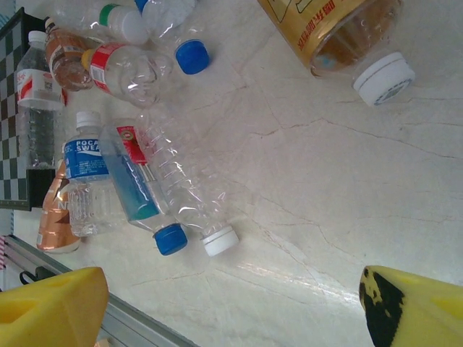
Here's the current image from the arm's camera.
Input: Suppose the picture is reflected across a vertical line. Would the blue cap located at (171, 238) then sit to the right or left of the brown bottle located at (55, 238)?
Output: left
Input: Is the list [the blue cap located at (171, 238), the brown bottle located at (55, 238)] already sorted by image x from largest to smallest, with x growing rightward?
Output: yes
